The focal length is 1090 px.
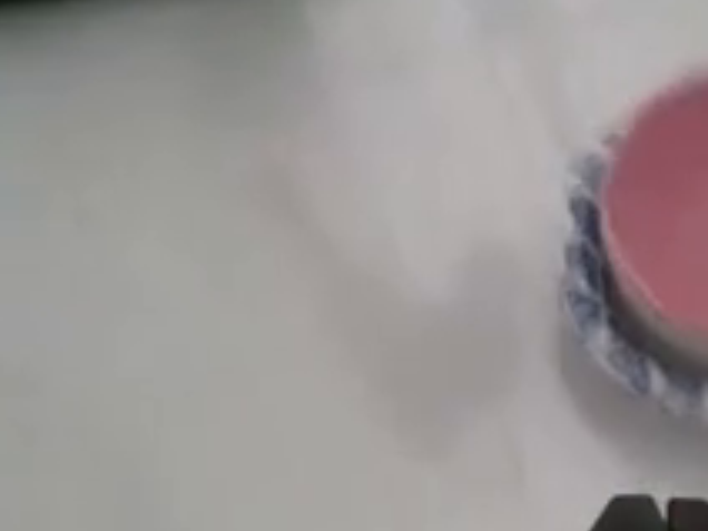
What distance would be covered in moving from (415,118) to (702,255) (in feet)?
0.760

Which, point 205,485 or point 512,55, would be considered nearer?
point 205,485

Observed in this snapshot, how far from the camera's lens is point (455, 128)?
26.30 inches

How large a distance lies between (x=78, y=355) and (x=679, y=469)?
0.333 m

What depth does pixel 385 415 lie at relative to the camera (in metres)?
0.573

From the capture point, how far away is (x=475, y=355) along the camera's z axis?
0.583 metres

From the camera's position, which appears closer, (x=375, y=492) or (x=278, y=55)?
(x=375, y=492)

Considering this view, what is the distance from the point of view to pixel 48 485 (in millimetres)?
584

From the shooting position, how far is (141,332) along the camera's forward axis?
626 millimetres

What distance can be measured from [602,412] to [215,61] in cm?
34.5

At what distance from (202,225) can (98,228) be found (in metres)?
0.061

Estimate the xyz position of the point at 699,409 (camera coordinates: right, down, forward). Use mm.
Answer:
(164, 68, 490)

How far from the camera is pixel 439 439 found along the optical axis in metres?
0.560

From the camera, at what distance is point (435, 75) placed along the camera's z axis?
27.30 inches

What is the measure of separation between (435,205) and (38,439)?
9.94 inches

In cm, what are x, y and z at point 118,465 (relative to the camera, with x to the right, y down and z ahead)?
(-12.0, 10.6, 58.3)

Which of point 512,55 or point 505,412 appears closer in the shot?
point 505,412

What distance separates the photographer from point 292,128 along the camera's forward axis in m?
0.688

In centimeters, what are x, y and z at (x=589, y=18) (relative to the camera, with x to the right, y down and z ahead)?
(15.5, -16.0, 70.0)

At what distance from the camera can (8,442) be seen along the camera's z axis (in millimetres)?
601

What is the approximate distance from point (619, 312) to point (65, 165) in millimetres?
364
